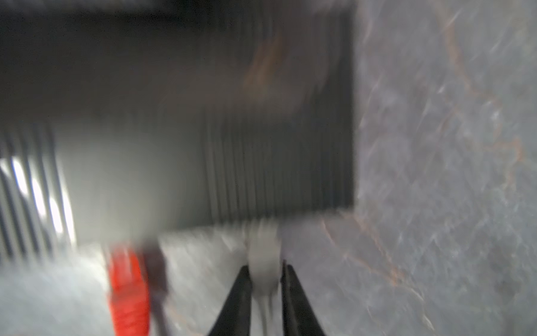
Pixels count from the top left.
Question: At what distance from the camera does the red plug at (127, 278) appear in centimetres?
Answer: 8

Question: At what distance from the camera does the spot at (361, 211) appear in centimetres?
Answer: 11

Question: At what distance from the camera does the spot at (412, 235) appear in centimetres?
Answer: 12

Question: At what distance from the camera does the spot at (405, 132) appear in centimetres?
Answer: 10

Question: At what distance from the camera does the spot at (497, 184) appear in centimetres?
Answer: 12

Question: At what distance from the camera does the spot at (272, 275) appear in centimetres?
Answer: 9

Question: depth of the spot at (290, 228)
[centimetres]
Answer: 10

